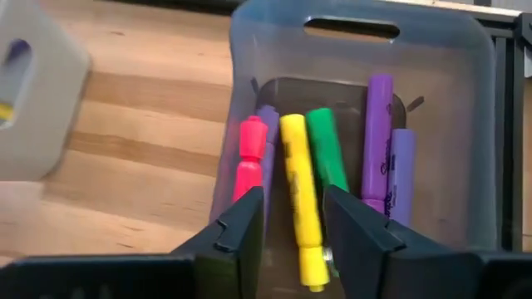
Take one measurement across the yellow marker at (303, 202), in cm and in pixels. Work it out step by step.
True size ≈ 1.6 cm
Opposite edges: (294, 204), (317, 201)
Apparent size = √((317 − 294)² + (204 − 201)²) = 23 px
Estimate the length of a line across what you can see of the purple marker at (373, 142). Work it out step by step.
True size ≈ 1.6 cm
Opposite edges: (365, 142), (389, 143)
Apparent size = √((389 − 365)² + (143 − 142)²) = 24 px
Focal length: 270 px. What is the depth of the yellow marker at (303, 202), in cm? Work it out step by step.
Distance from the camera = focal length × true size / apparent size = 270 × 1.6 / 23 = 18.8 cm
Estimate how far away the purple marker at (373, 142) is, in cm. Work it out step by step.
Distance from the camera = focal length × true size / apparent size = 270 × 1.6 / 24 = 18.0 cm
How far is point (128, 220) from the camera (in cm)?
20.7
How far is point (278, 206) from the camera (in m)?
0.199
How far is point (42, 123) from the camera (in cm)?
19.5
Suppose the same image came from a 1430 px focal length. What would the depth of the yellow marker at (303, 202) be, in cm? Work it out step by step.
Distance from the camera = focal length × true size / apparent size = 1430 × 1.6 / 23 = 99.5 cm
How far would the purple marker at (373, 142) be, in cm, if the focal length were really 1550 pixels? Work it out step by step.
Distance from the camera = focal length × true size / apparent size = 1550 × 1.6 / 24 = 103.3 cm
